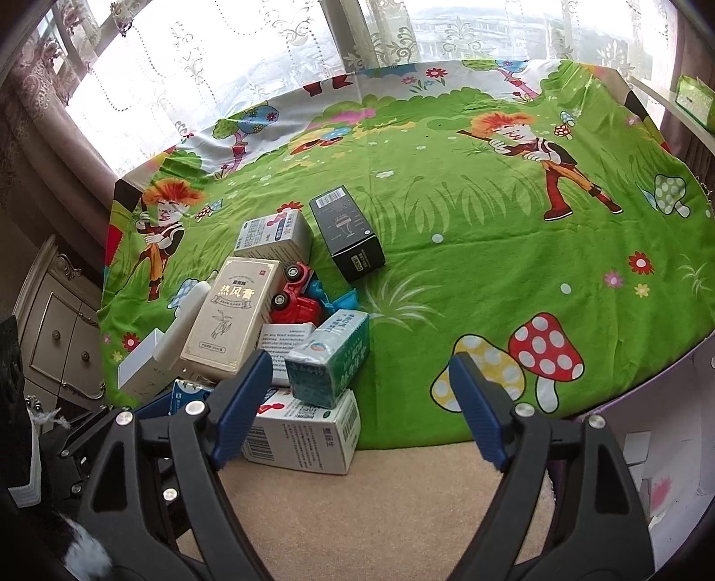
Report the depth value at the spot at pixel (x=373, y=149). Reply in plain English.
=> 365 millimetres or so.
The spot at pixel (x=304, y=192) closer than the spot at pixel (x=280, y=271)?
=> No.
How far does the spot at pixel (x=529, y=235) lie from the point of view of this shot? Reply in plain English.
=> That's 214 millimetres.
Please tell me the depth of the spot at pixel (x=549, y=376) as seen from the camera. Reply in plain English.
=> Looks like 148 millimetres.
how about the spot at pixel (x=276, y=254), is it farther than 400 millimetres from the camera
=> No.
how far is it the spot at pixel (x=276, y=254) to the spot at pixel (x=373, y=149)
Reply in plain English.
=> Around 223 millimetres, point to point.
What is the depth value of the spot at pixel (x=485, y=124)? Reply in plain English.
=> Depth: 342 millimetres.
